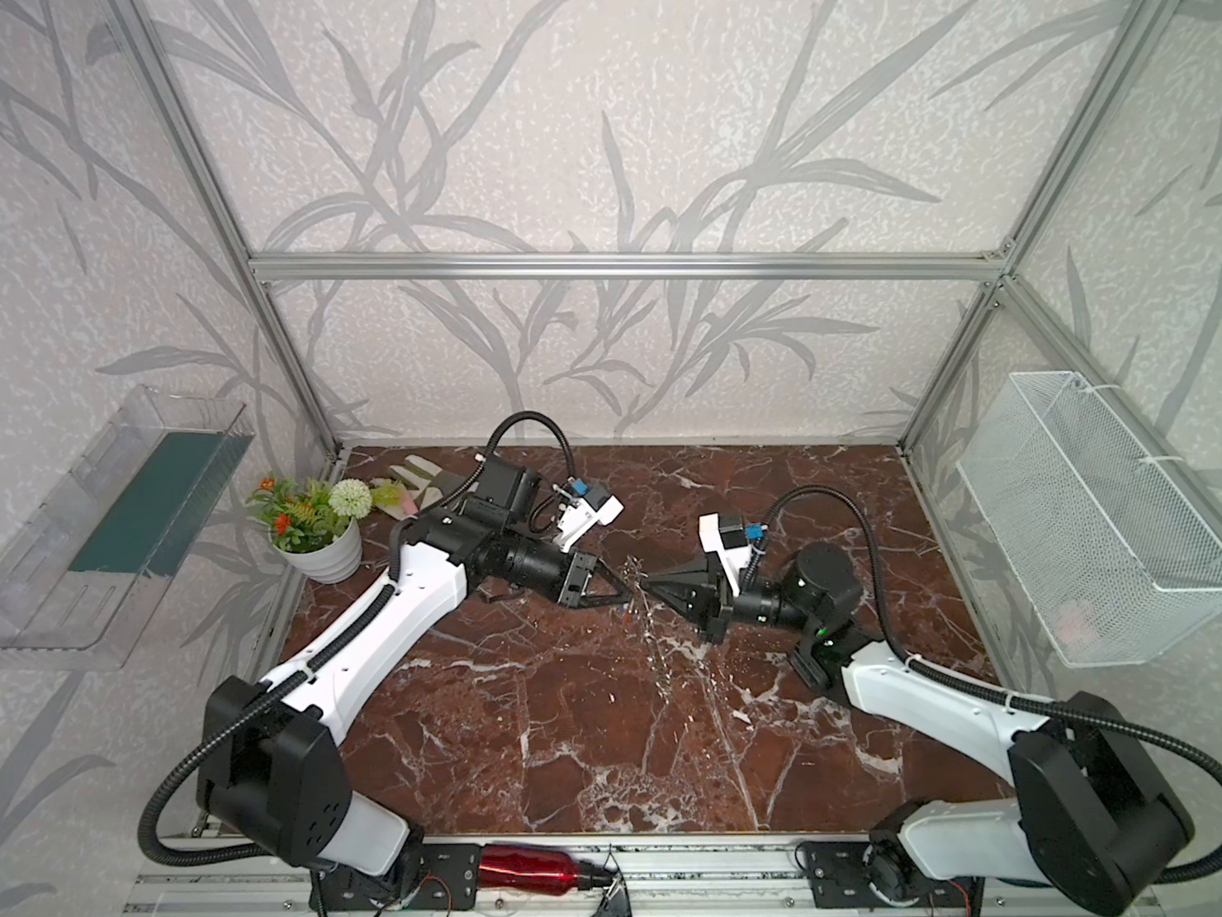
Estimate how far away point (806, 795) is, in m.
0.819
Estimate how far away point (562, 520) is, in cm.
70.2
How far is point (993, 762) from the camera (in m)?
0.488
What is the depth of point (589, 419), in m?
1.247
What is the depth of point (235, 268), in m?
0.944
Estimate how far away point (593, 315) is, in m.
1.064
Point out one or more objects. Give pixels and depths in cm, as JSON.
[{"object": "white wire mesh basket", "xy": [1083, 563], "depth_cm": 81.4}, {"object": "artificial green plant with flowers", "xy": [305, 515], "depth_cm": 88.4}, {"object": "white ribbed plant pot", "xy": [332, 563], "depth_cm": 97.4}]
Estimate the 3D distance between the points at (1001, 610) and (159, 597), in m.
1.204
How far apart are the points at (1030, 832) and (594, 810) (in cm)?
50.5
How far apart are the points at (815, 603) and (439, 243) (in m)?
0.774
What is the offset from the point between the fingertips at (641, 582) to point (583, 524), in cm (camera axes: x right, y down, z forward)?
-6.7, -6.8, -1.0
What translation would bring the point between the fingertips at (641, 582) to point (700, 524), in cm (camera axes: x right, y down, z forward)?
6.0, -7.0, -5.7
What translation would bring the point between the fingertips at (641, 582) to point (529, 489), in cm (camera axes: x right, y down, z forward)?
-12.5, -10.8, -4.8
